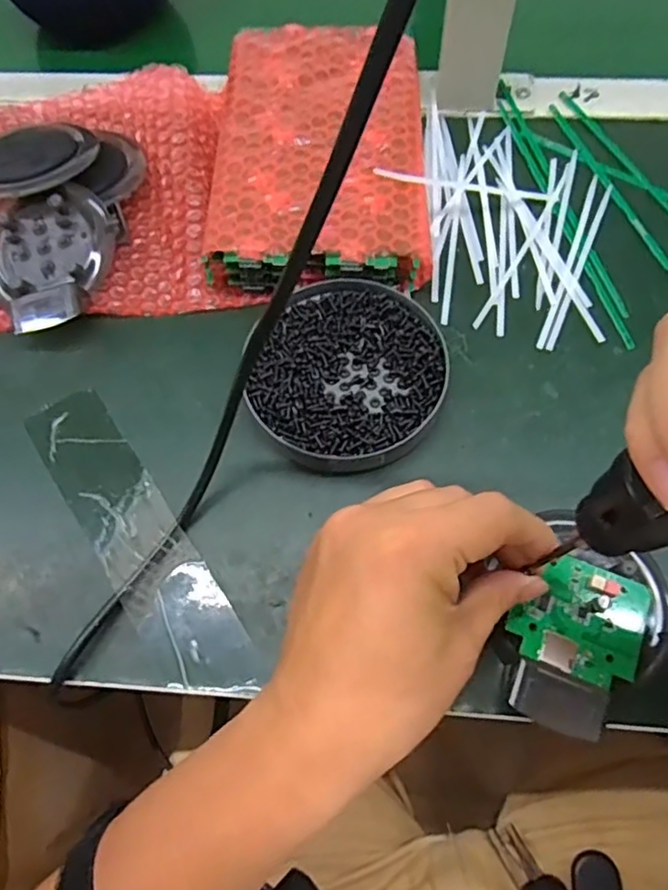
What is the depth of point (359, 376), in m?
0.338
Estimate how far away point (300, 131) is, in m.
0.387
